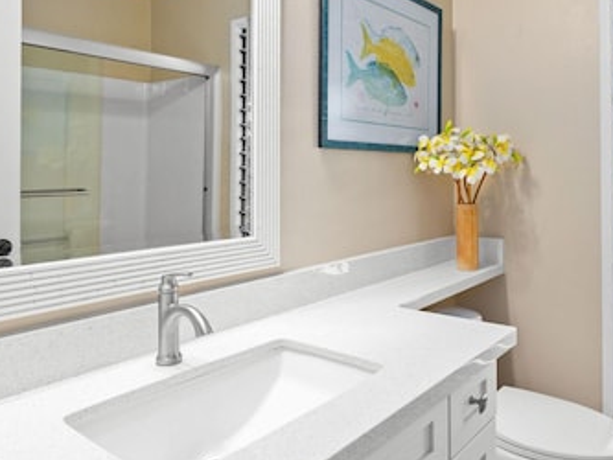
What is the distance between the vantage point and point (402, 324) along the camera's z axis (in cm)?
123

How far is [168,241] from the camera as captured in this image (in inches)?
47.8

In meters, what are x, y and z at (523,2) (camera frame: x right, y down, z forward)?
(0.85, -0.90, 1.87)

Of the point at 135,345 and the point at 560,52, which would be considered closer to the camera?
the point at 135,345

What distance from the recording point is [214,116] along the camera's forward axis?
1.27 m

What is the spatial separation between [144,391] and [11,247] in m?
0.34

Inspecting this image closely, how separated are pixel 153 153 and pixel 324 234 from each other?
1.91ft

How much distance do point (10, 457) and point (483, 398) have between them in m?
0.83

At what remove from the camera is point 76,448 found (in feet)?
2.55

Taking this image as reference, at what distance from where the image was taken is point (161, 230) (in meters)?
1.20

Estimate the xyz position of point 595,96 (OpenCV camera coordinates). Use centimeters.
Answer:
(104, -48, 170)

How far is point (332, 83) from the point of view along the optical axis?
1564mm

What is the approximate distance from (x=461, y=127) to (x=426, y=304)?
939 mm

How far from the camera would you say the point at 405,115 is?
1859 millimetres

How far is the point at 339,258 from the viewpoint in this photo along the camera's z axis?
1620 mm

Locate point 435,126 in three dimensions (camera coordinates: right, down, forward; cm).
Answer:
(52, -42, 201)

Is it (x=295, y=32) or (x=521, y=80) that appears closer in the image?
(x=295, y=32)

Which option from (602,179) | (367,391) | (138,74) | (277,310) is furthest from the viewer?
(602,179)

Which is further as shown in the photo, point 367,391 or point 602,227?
point 602,227

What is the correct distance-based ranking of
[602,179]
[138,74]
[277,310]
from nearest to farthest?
[138,74] < [277,310] < [602,179]

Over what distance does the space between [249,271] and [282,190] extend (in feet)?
0.80

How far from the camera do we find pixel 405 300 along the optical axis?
1479mm

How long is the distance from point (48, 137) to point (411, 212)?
126 centimetres
